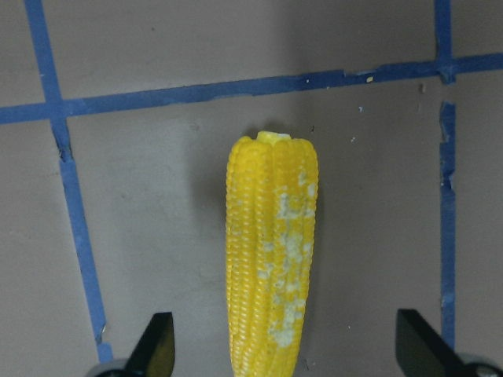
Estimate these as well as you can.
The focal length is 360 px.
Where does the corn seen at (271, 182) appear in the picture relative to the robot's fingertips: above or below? above
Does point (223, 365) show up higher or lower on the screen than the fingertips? lower
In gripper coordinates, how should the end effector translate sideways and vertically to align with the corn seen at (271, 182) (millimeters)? left by 3 mm / up by 58 mm
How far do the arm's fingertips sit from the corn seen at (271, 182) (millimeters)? 67 mm
